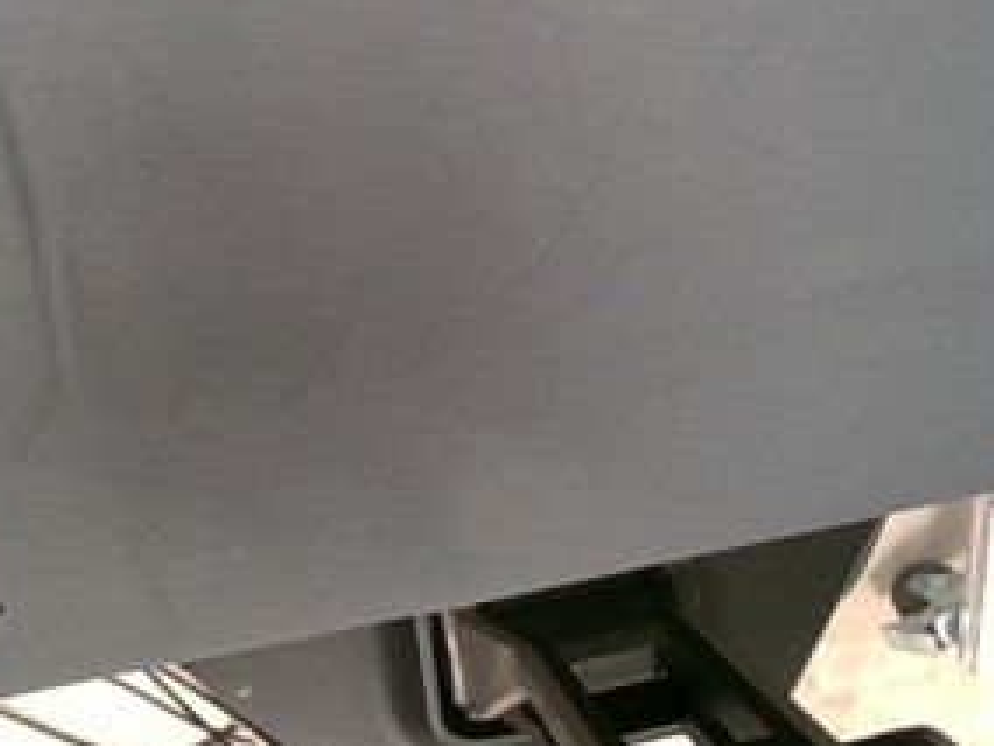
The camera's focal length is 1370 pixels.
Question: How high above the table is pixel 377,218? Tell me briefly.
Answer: Its height is 0.0 cm.

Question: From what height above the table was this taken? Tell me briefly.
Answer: It's 25.7 cm up.

